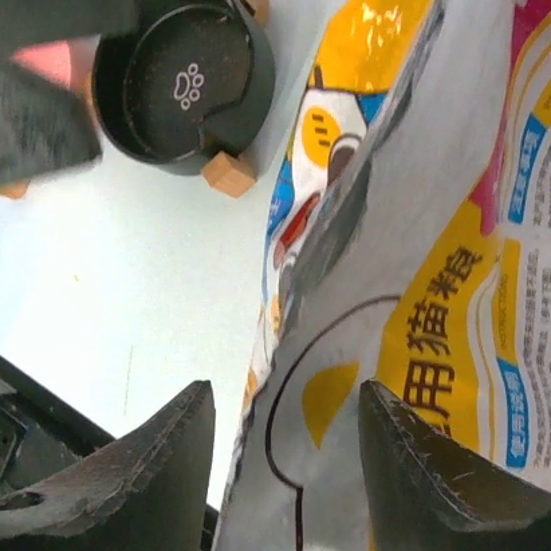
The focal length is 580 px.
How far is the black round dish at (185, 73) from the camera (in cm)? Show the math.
Actual size: about 13.3 cm
Edge pixels: (93, 87), (272, 87)
Size in pixels = 272 - 93 = 179 px
Distance from the camera = focal length * actual size / size in pixels = 580 * 13.3 / 179 = 43.1 cm
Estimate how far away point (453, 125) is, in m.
0.135
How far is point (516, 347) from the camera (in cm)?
18.3
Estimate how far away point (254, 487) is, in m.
0.139
